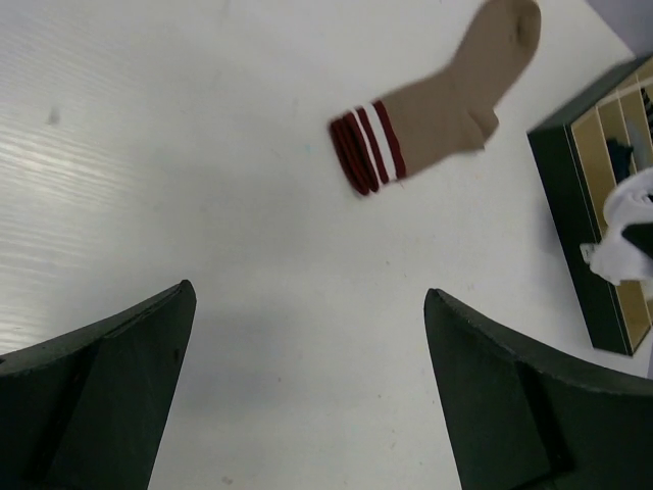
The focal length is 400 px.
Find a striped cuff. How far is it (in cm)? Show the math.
Position in the image: (365, 143)
Endpoints: (353, 110), (382, 184)
Size in the image = sqrt((382 - 353)**2 + (184 - 110)**2) = 79 px
True size ~ 6.8 cm
Distance from the camera = focal length * true size / size in the image = 400 * 6.8 / 79 = 34.4 cm
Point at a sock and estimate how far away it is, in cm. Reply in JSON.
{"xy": [441, 116], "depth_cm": 39.0}
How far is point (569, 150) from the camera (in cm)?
44.6
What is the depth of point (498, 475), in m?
0.09
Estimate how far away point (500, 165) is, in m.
0.45
